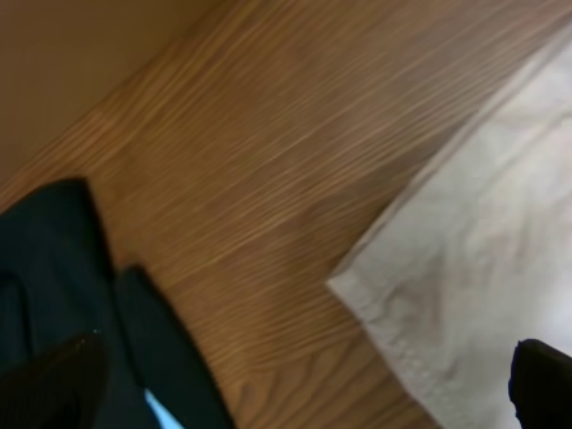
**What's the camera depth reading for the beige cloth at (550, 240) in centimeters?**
24.2

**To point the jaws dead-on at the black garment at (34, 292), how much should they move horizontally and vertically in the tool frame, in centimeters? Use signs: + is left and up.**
[24.1, -15.5]

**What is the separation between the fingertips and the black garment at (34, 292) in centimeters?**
36.1

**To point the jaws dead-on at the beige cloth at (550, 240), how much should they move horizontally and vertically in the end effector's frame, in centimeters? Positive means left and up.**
[-13.7, -5.3]

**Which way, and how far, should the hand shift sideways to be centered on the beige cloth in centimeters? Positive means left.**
-13.7

